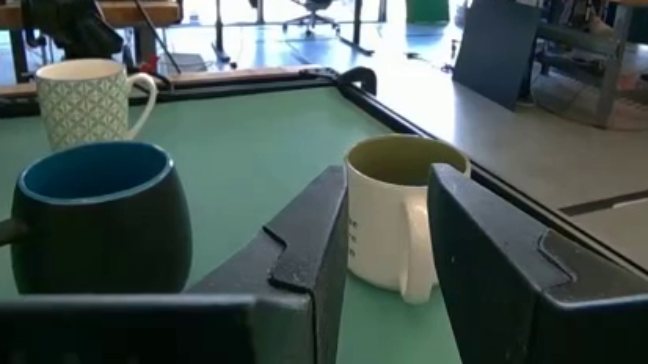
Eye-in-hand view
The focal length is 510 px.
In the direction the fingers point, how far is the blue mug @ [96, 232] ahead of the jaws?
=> Roughly 119 millimetres.
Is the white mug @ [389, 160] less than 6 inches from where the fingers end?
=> No.
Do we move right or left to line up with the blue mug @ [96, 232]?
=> Left.
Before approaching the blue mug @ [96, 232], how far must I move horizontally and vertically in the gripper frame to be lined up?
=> Left: 137 millimetres and down: 91 millimetres.
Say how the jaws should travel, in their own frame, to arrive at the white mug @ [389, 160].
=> Right: 21 millimetres, down: 128 millimetres and forward: 277 millimetres.
